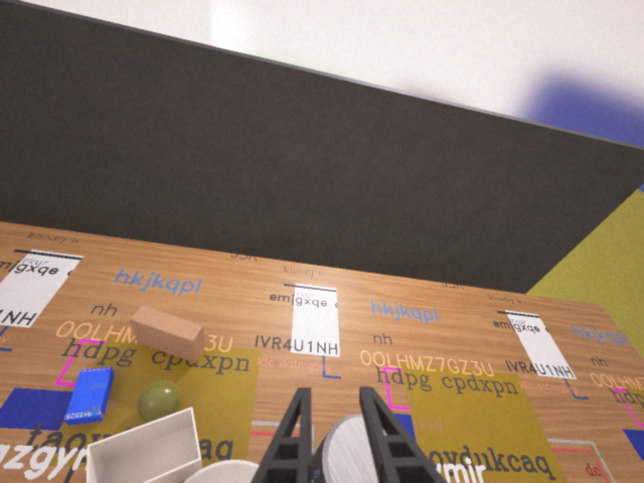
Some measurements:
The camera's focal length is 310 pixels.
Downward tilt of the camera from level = 42°
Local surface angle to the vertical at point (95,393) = 90°
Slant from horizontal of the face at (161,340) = 90°
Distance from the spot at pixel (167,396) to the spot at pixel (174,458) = 6 cm
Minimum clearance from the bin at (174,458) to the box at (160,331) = 7 cm
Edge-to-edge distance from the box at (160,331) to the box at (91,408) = 4 cm
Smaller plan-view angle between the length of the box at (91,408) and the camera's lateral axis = 78°
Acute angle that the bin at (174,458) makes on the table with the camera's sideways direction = 26°
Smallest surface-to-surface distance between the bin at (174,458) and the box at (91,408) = 4 cm
